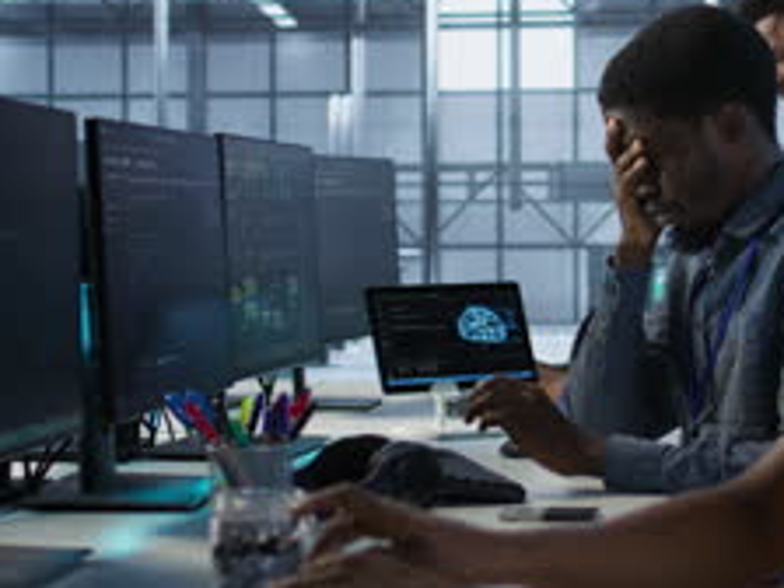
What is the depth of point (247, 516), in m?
1.55
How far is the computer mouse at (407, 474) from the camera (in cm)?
194.7
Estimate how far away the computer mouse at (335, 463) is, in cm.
205.3
